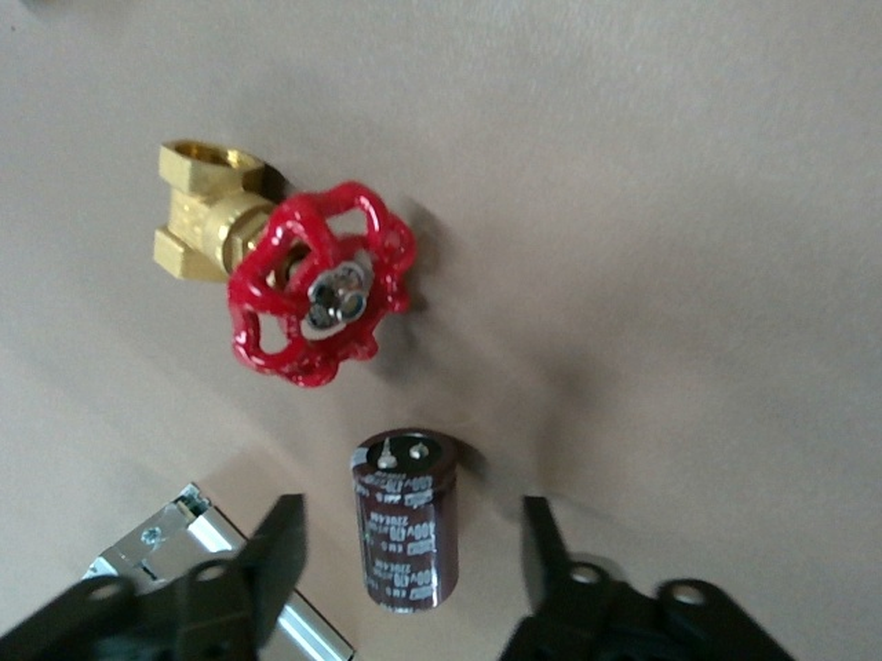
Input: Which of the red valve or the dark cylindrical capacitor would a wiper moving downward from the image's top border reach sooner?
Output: the red valve
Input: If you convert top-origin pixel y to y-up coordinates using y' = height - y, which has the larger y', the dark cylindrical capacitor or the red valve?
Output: the red valve
